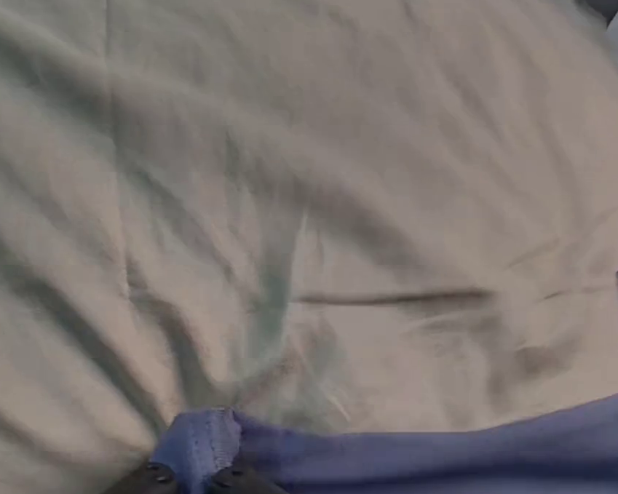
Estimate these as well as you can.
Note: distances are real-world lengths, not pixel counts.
A straight line from the point at (456, 306) to the point at (386, 311) would be 1.2 in long.
The distance between the camera and the point at (282, 121) comes out to 6.3 in.
Measured from the camera, the point at (327, 347) is 5.0 in away.
